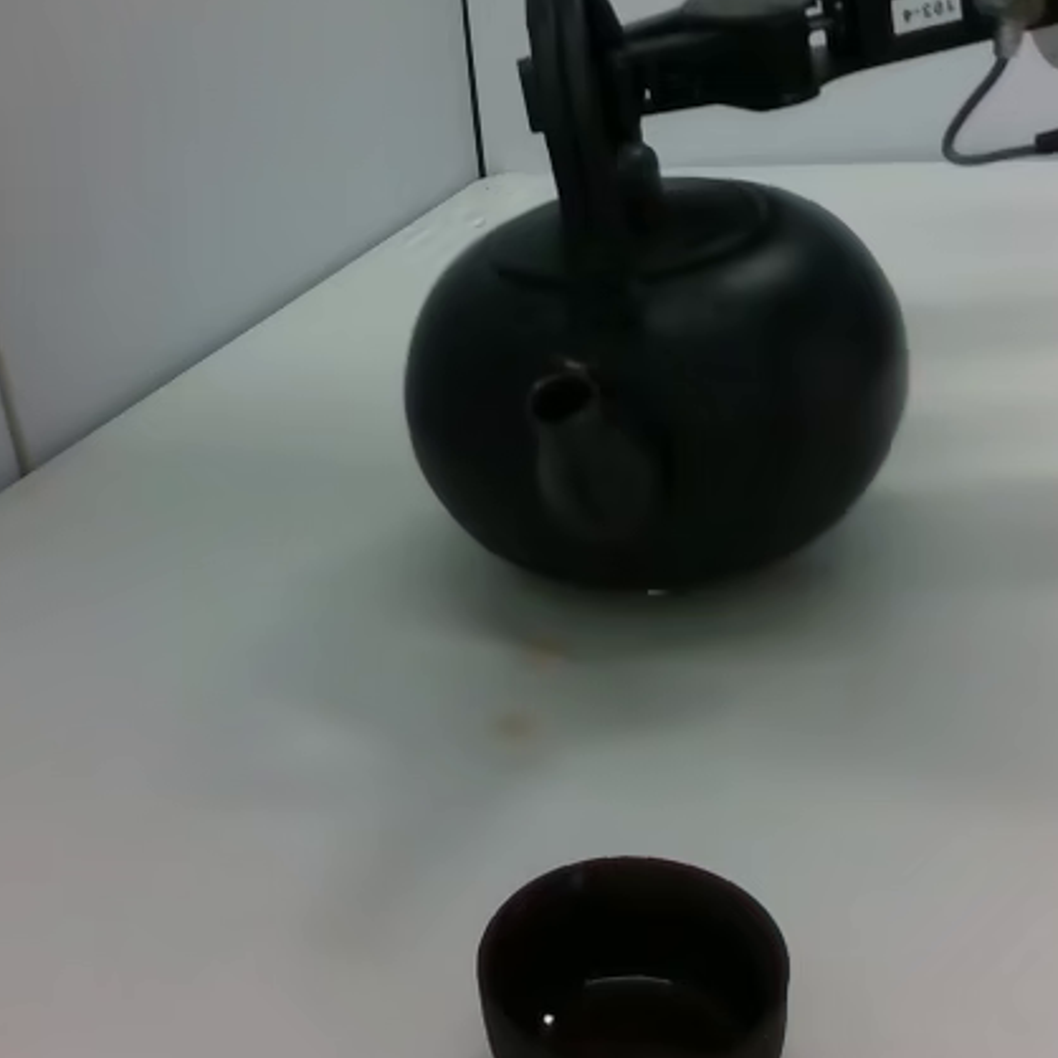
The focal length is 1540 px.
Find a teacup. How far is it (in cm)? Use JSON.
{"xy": [636, 970], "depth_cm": 28.2}
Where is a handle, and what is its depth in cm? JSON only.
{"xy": [585, 117], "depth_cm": 36.3}
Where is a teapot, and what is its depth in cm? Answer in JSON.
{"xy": [659, 380], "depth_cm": 36.2}
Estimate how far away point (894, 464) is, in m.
0.469
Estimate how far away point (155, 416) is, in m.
0.595
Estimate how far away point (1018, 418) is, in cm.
48.5
